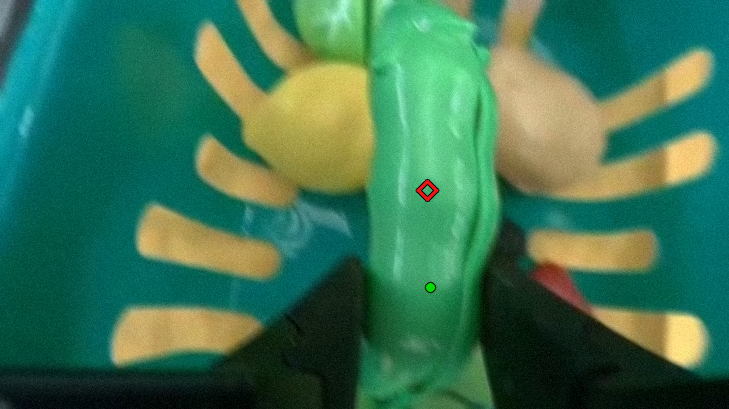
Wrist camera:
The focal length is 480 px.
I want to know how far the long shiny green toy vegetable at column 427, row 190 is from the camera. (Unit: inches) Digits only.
3.6
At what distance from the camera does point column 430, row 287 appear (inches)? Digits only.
3.6
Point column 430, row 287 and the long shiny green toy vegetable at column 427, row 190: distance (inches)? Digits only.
0.7
